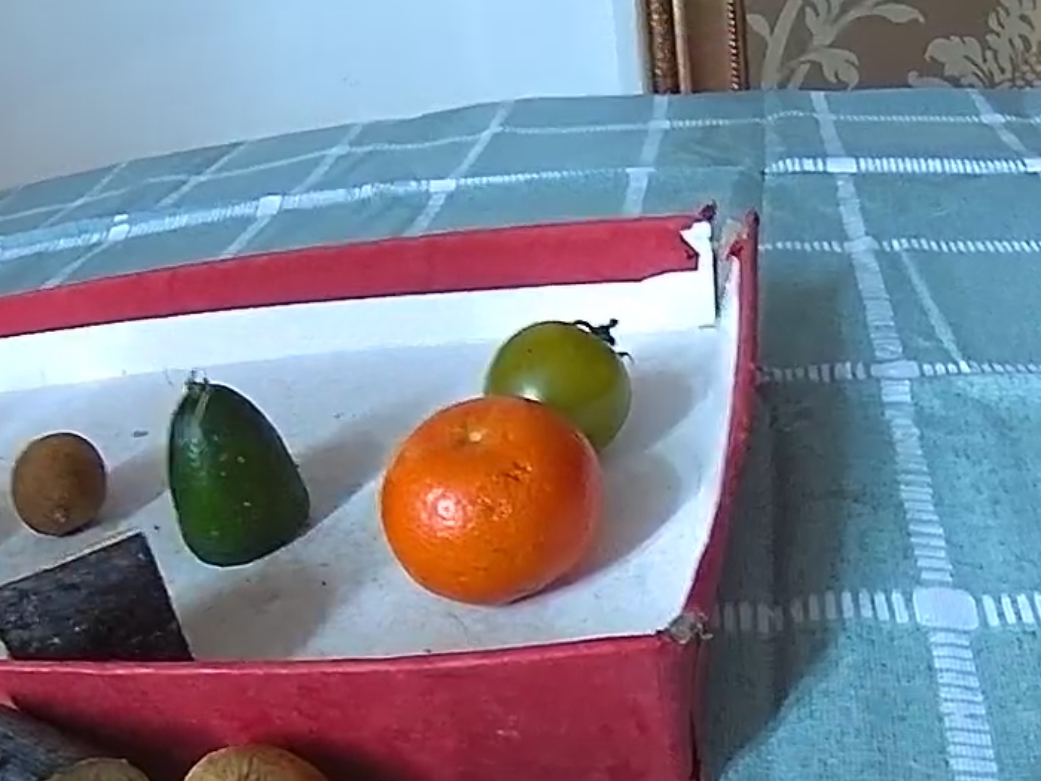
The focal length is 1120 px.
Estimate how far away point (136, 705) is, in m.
0.166
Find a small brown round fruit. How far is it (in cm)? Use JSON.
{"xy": [58, 482], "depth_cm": 24.9}
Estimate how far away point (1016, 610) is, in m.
0.213
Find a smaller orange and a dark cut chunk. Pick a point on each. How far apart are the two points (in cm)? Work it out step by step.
Smaller orange: at (492, 500), depth ≈ 20.8 cm
Dark cut chunk: at (91, 604), depth ≈ 18.3 cm
Offset across the image ≈ 7.4 cm
Depth offset = 20.8 − 18.3 = 2.5 cm
Straight-line distance = √(offset across the image² + depth offset²) = √(7.4² + 2.5²) = 7.8 cm
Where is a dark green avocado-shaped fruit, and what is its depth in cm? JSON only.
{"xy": [237, 482], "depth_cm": 23.6}
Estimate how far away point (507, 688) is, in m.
0.162
